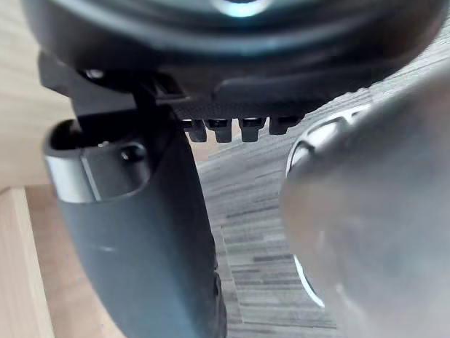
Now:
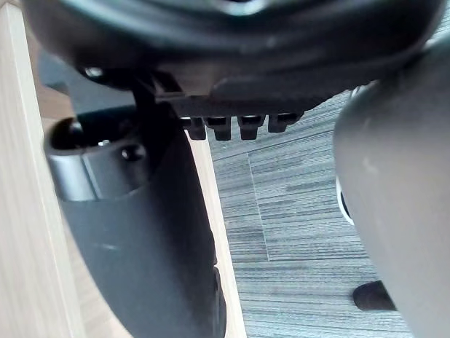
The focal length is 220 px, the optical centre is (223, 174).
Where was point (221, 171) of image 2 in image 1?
hidden
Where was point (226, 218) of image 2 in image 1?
hidden
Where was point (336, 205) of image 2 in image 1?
[295, 278]
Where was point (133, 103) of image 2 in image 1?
on the gripper
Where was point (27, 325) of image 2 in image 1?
out of view
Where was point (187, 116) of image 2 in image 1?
on the gripper
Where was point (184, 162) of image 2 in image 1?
on the gripper
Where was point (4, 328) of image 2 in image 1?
out of view
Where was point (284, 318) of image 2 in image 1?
out of view
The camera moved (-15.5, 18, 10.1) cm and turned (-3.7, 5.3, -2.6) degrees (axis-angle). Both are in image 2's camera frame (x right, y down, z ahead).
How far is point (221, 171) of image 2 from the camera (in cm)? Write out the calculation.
Same point in image 1: hidden, so can't triangulate
Depth by eye ≈ 66.8 cm
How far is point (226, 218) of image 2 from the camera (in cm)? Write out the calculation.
Same point in image 1: hidden, so can't triangulate
Depth by eye ≈ 67.5 cm
